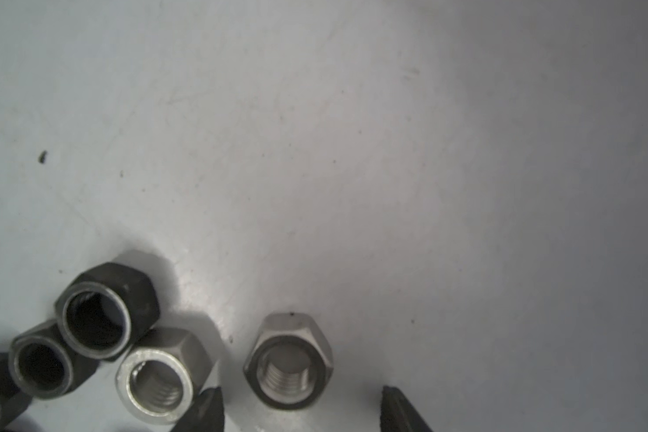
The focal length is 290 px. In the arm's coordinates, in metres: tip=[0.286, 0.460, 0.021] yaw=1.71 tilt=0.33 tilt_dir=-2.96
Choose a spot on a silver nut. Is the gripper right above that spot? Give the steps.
Silver nut: pixel (287, 368)
Where the gripper would land: (305, 404)
Offset right in the image ≈ -0.006 m
Offset up in the image ≈ 0.011 m
Image right, in the arm's axes = (cos(yaw), sin(yaw)) = (cos(1.71), sin(1.71)) = (-0.139, 0.990)
Image up, in the arm's axes = (-sin(yaw), cos(yaw)) = (-0.990, -0.139)
Move = offset right · image right + offset up · image up = -0.006 · (-0.139, 0.990) + 0.011 · (-0.990, -0.139) = (-0.010, -0.007) m
Goal = tip + move = (0.286, 0.460) + (-0.010, -0.007) = (0.276, 0.453) m
Distance to move = √((-0.010)² + (-0.007)²) = 0.012 m
Lined up (within 0.02 m)? 0.012 < 0.02, so yes
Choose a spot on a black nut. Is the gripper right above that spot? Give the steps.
Black nut: pixel (92, 310)
Where the gripper would land: (305, 404)
Offset right in the image ≈ -0.066 m
Offset up in the image ≈ 0.029 m
Image right, in the arm's axes = (cos(yaw), sin(yaw)) = (cos(1.71), sin(1.71)) = (-0.139, 0.990)
Image up, in the arm's axes = (-sin(yaw), cos(yaw)) = (-0.990, -0.139)
Move = offset right · image right + offset up · image up = -0.066 · (-0.139, 0.990) + 0.029 · (-0.990, -0.139) = (-0.020, -0.069) m
Goal = tip + move = (0.286, 0.460) + (-0.020, -0.069) = (0.266, 0.391) m
Distance to move = √((-0.020)² + (-0.069)²) = 0.072 m
Lined up (within 0.02 m)? 0.072 ≥ 0.02, so no
